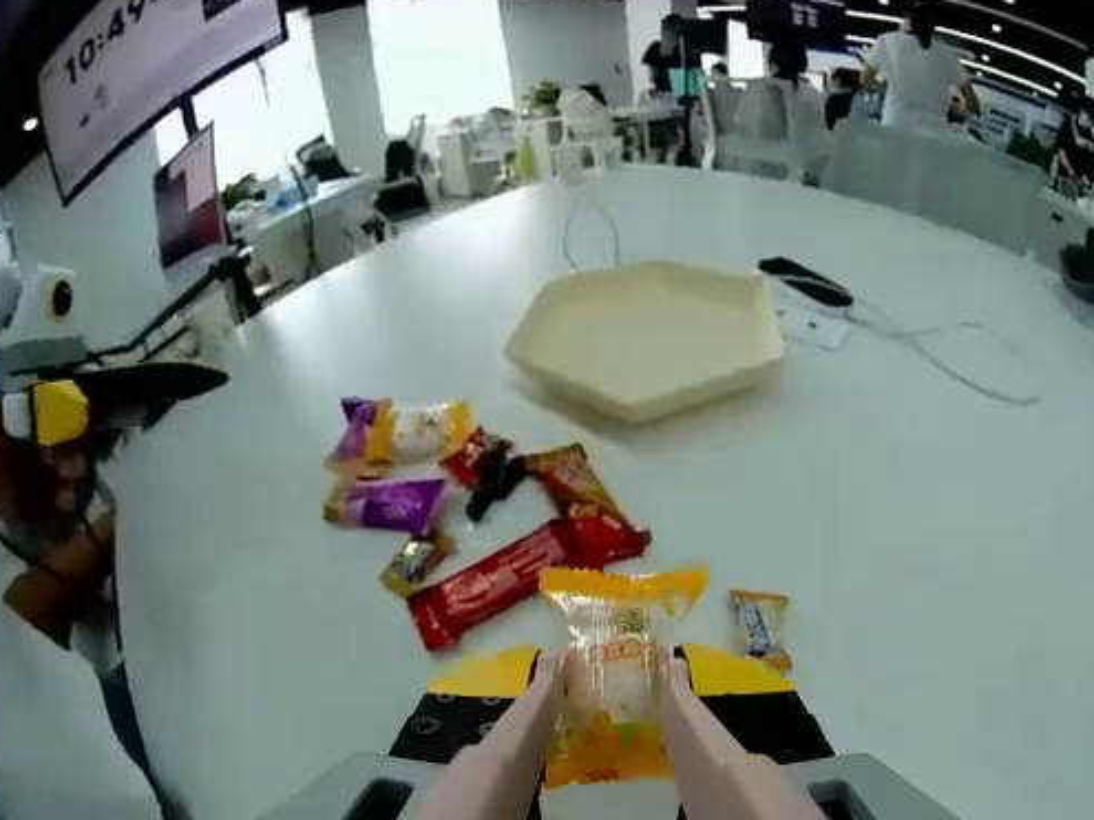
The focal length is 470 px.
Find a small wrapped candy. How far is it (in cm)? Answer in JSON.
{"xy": [761, 624], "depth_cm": 19.2}
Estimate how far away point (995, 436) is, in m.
0.266
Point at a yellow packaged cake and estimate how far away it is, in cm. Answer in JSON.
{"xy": [613, 661], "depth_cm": 10.8}
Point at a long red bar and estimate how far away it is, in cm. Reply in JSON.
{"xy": [518, 569], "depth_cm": 21.6}
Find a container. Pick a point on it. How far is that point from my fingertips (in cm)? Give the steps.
Where the fingertips would meet: at (650, 622), depth ≈ 12.8 cm
Container: at (648, 337), depth ≈ 37.8 cm
Forward = object depth − fingertip depth = 37.8 − 12.8 = 25.0 cm
Right of the fingertips ≈ 1.9 cm
Down from the fingertips ≈ -13.3 cm
Distance = √(forward² + right² + down²) = √(25.0² + 1.9² + (-13.3)²) = 28.4 cm
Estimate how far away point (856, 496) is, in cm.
24.5
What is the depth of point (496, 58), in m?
4.067
